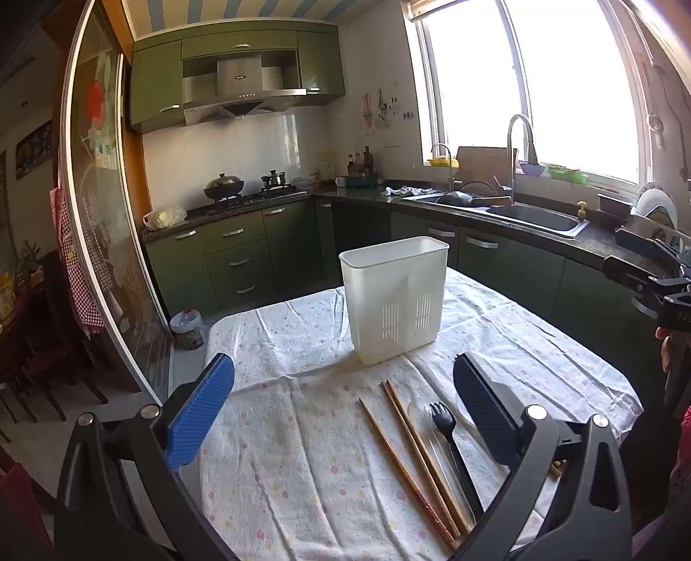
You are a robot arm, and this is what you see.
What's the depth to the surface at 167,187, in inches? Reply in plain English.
Relative to the camera, the surface at 167,187 sits at a depth of 69.7 inches.
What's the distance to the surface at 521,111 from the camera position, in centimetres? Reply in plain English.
The distance from the camera to the surface at 521,111 is 94.0 centimetres.
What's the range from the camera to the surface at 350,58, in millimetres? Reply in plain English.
Relative to the camera, the surface at 350,58 sits at a depth of 1668 millimetres.
